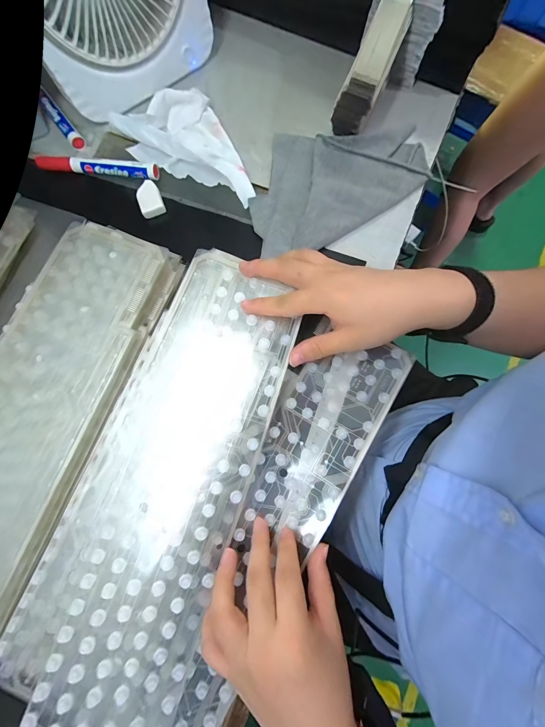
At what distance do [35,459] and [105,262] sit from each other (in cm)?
19.0

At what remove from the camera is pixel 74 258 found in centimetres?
28.6

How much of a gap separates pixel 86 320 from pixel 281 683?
325 millimetres

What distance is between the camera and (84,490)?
0.266 metres

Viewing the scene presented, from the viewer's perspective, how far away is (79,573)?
0.817 ft

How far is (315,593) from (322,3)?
0.627 meters

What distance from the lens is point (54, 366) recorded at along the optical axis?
0.268 meters

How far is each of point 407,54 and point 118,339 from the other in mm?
457

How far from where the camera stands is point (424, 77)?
1.217ft

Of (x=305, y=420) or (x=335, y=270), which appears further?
(x=305, y=420)

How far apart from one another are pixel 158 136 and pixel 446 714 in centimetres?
55.3

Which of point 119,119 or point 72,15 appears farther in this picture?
point 119,119

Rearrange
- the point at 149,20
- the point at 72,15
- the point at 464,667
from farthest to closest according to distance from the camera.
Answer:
the point at 149,20, the point at 72,15, the point at 464,667

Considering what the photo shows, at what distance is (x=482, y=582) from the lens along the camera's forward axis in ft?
0.620

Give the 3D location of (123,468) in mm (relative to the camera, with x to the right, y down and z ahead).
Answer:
(-135, 95, 264)

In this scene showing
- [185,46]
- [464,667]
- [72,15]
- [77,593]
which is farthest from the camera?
[185,46]

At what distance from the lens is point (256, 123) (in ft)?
1.197

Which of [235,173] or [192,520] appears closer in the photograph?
[192,520]

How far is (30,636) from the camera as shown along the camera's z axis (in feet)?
0.805

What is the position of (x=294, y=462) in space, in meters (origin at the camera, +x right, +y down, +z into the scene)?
(0.021, 0.097, 0.285)

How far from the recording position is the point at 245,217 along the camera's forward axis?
336 millimetres

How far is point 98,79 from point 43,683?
1.888 ft

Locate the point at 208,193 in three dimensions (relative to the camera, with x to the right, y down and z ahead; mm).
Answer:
(-76, -200, 344)
